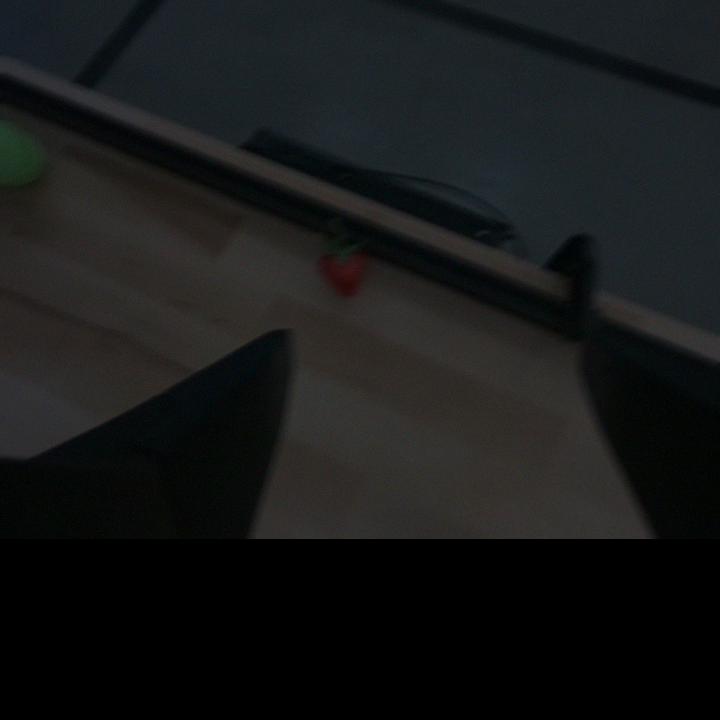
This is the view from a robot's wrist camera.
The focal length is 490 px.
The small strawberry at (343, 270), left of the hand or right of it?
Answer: Left.
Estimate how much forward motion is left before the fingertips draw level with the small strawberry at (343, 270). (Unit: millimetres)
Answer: 224 mm.
